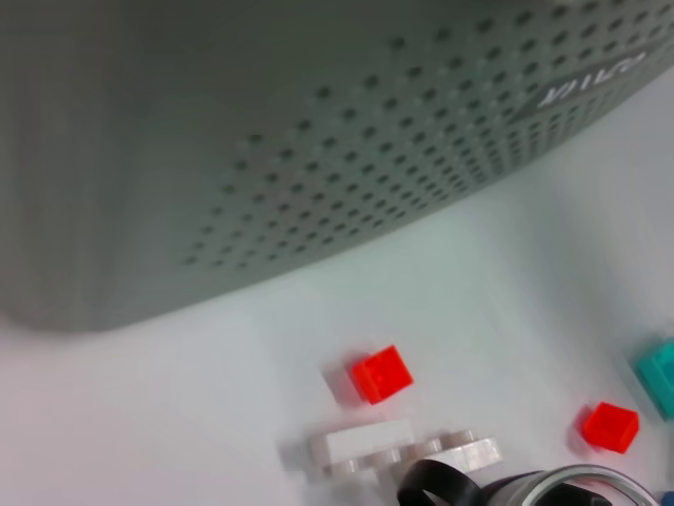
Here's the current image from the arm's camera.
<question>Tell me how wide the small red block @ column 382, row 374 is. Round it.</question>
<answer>~2 cm.</answer>
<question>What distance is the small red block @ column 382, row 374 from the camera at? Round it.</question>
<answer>~23 cm.</answer>
